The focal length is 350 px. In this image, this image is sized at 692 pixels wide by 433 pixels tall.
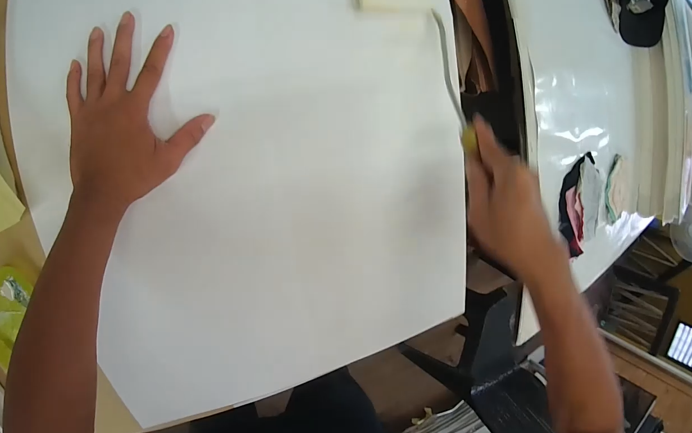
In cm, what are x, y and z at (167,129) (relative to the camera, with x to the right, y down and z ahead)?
(-17.1, -8.3, 29.0)

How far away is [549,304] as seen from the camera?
0.259 metres

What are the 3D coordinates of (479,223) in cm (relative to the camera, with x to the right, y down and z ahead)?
(12.7, 0.7, 31.0)

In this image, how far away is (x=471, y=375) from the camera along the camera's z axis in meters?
1.089

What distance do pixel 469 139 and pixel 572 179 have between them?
1.026 feet

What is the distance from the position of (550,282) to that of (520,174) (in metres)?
0.099

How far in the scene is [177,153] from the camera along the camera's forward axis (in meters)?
0.280

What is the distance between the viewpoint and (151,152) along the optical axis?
0.858 feet

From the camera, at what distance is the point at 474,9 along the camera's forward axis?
1.377ft

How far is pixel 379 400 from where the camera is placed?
1353 mm

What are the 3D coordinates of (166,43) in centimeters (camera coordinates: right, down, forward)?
(-16.8, -16.1, 26.0)

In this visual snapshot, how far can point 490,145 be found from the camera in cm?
31.8

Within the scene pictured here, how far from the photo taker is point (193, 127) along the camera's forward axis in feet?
0.946

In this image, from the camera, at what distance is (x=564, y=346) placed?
24.9cm
